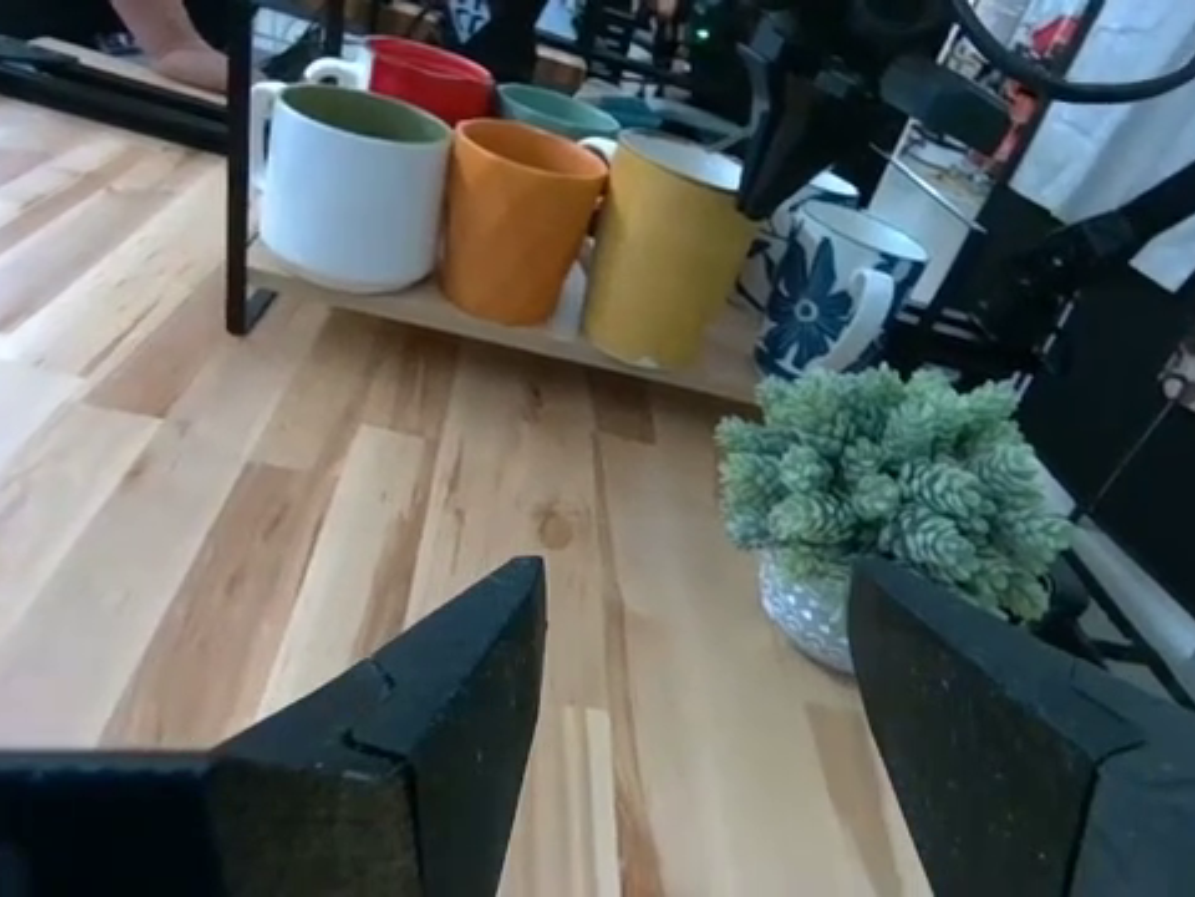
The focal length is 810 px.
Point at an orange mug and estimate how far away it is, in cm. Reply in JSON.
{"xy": [526, 183], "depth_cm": 43.1}
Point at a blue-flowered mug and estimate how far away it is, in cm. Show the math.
Location: (855, 262)
Endpoints: (775, 279), (895, 322)
Apparent span = √((895 − 775)² + (322 − 279)²) = 127 px
Physical span ≈ 7.9 cm
Distance = focal length × physical span ÷ apparent span = 810 × 7.9 ÷ 127 = 50.4 cm
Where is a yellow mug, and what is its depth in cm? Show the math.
Location: (675, 232)
Endpoints: (595, 249), (747, 247)
Apparent span = √((747 − 595)² + (249 − 247)²) = 152 px
Physical span ≈ 9.0 cm
Distance = focal length × physical span ÷ apparent span = 810 × 9.0 ÷ 152 = 48.0 cm
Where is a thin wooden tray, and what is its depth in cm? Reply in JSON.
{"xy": [720, 374], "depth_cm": 52.6}
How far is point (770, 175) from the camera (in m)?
0.40
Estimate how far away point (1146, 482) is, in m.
2.39
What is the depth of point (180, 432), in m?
0.39
